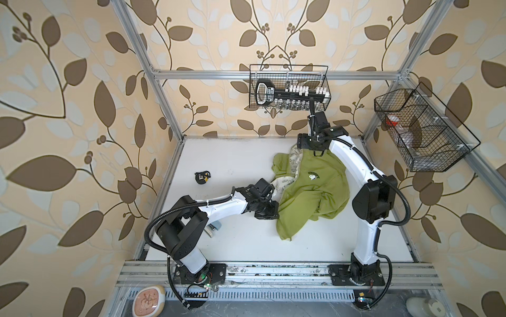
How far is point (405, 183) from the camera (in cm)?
94.0
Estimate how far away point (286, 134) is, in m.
1.26
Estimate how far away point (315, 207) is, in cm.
87.4
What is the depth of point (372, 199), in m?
0.52
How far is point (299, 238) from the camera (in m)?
0.85
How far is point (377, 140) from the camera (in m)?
1.16
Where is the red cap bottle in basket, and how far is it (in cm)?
(393, 120), 82.2 cm
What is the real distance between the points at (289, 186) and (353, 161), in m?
0.42
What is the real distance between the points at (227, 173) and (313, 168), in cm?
45.7
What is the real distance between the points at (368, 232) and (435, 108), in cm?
57.3
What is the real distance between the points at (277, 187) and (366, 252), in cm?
45.4
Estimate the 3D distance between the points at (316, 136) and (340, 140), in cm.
11.1
